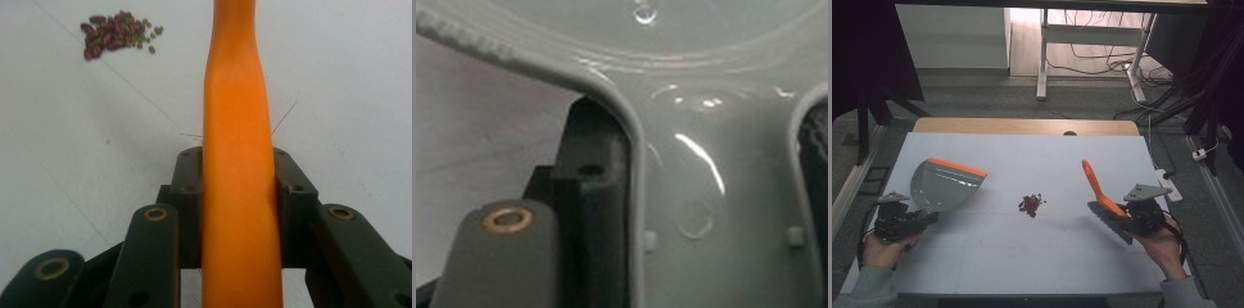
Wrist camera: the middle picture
<question>Pick the nearer of the point at 562,213 and the point at 821,50.</question>
<answer>the point at 562,213</answer>
<question>i need the depth for the point at 608,246
Round it.</question>
<answer>8 centimetres</answer>
<question>How far does the camera sit from the point at 731,306? Round it.</question>
<answer>8 centimetres</answer>
<question>Between the point at 562,213 and the point at 704,50, what's the distance? Round it.</question>
<answer>6 centimetres</answer>
<question>Compute the depth of the point at 655,275 in camera coordinates. Round it.</question>
<answer>9 centimetres</answer>
<question>Tell me the distance between the camera and the point at 435,16. Round it.</question>
<answer>9 centimetres</answer>
<question>What's the 3D distance the point at 821,50 to the point at 731,306? Round it.</question>
<answer>6 centimetres</answer>
